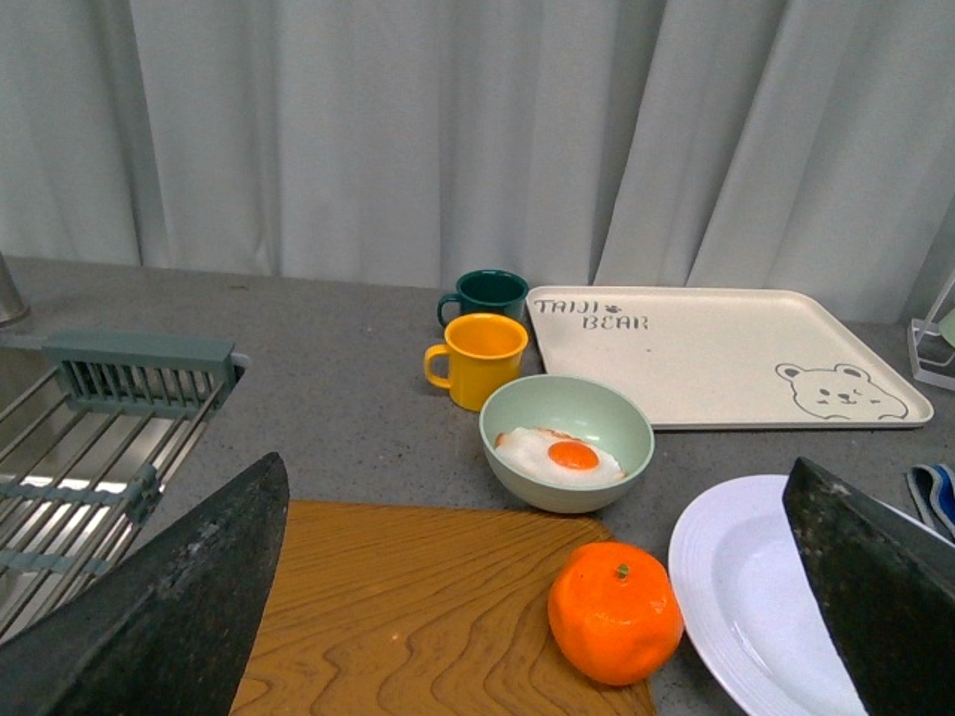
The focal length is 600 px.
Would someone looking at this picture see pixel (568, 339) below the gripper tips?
No.
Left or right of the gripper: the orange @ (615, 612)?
Right.
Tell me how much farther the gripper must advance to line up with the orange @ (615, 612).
Approximately 130 millimeters.
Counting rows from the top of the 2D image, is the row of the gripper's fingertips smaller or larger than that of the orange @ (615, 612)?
Smaller.
